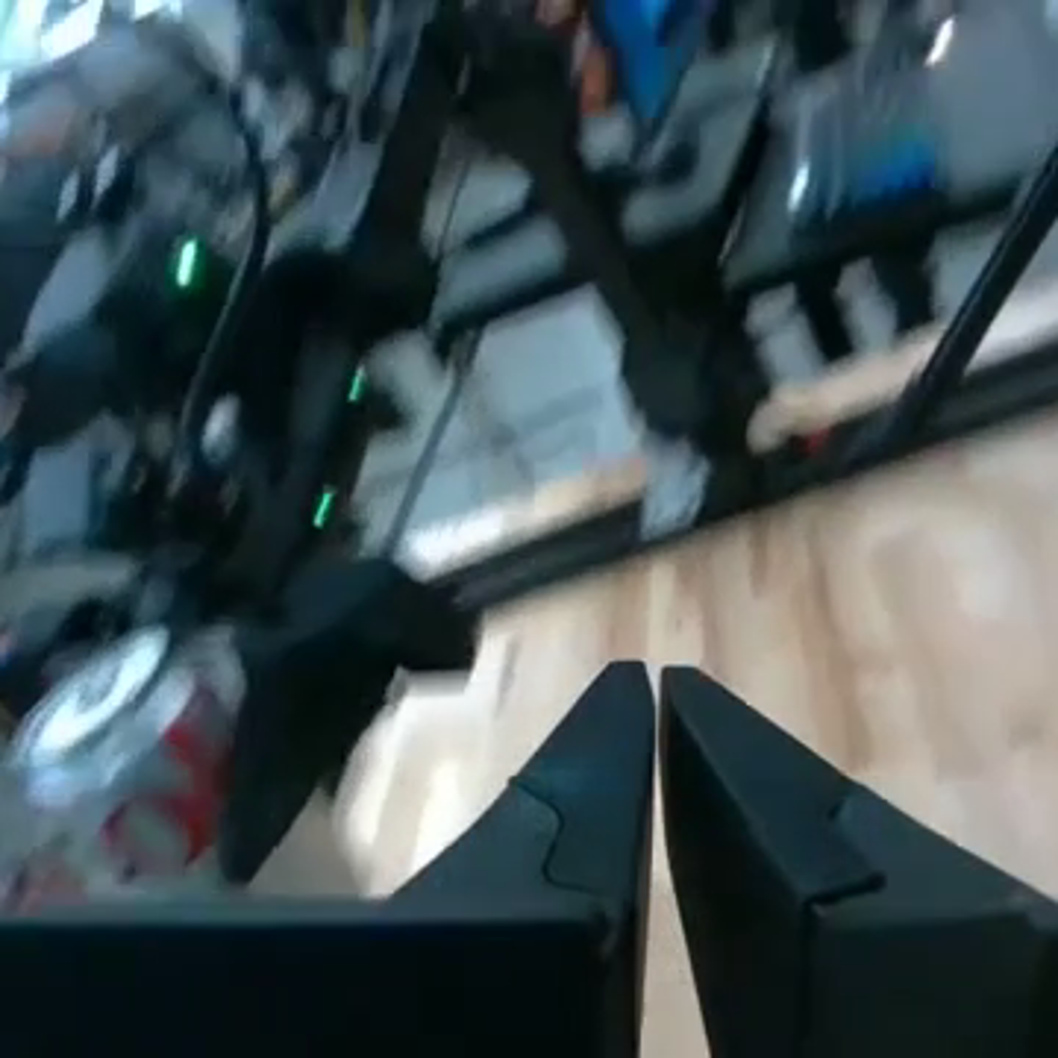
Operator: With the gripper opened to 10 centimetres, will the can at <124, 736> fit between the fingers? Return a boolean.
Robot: true
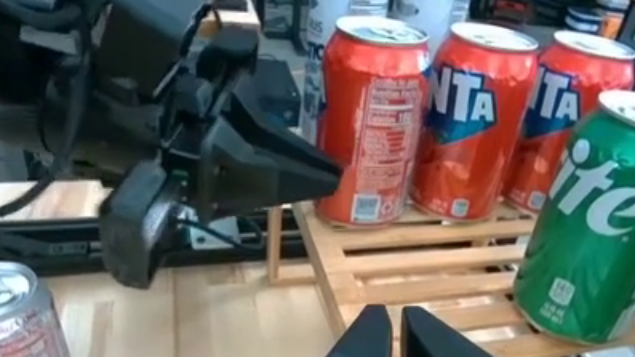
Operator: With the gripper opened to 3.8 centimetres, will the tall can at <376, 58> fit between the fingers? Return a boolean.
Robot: false
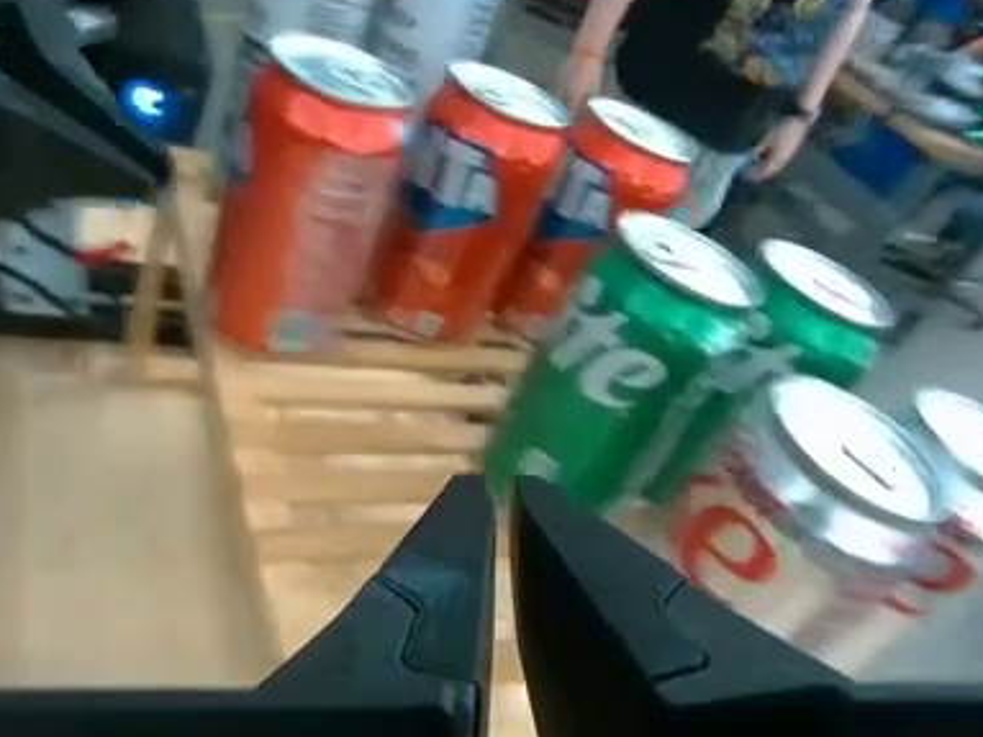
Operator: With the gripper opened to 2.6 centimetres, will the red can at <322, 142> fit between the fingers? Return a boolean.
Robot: false
